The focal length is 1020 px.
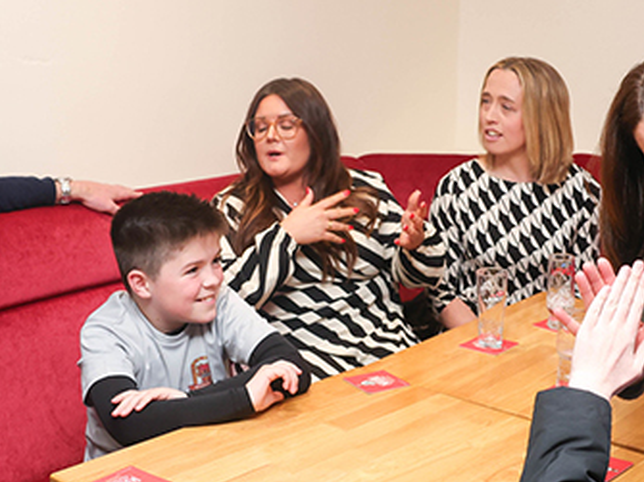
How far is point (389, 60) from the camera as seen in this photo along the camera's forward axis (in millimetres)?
3966

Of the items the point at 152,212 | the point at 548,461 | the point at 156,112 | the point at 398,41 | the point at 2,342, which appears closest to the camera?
the point at 548,461

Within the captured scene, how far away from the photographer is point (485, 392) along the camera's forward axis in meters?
2.06

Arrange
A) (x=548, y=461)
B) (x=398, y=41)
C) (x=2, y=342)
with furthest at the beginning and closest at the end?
(x=398, y=41) → (x=2, y=342) → (x=548, y=461)

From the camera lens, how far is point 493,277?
232cm

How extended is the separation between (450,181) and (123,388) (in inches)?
57.1

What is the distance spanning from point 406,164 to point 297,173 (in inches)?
46.2

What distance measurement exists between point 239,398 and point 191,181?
1.51m

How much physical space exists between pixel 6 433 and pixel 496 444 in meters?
1.28

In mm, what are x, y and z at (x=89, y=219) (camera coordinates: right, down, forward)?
(-607, -55, 2805)

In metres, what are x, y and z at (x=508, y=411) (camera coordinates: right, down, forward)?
(0.36, 0.33, 1.95)

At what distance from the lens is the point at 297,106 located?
271 cm

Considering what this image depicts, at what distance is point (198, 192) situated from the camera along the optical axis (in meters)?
3.20

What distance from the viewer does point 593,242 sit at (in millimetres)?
3011

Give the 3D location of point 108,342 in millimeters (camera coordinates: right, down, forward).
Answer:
(-410, 199, 2057)

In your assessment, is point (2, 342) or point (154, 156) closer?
point (2, 342)

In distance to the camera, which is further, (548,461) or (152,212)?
(152,212)

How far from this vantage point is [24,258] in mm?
2633

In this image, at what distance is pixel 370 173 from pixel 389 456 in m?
1.34

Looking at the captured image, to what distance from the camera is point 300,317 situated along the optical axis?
2.69m

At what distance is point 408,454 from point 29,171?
5.31ft

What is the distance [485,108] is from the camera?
9.75 feet

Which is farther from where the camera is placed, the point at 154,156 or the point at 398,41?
the point at 398,41
